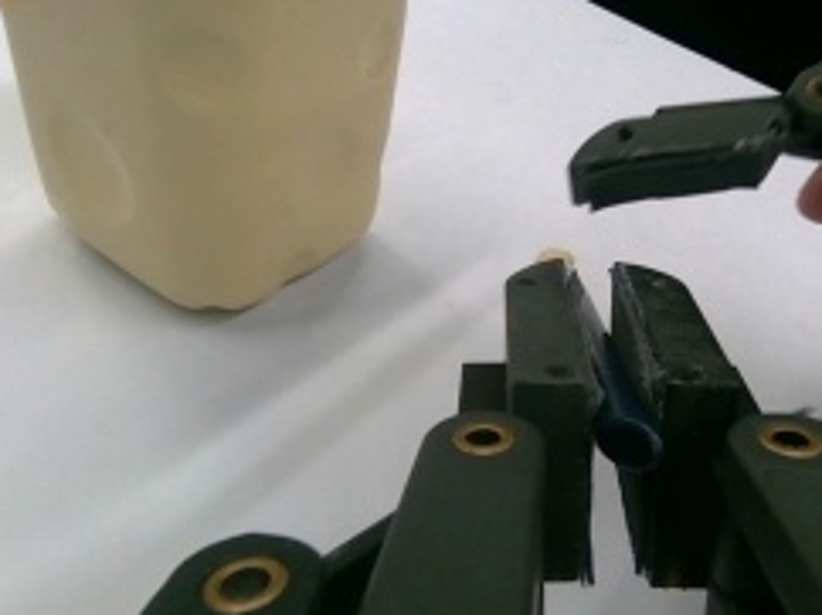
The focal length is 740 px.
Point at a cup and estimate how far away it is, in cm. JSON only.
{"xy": [202, 22], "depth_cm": 15.8}
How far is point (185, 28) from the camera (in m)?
0.16
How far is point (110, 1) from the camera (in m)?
0.16
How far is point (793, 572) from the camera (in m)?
0.06
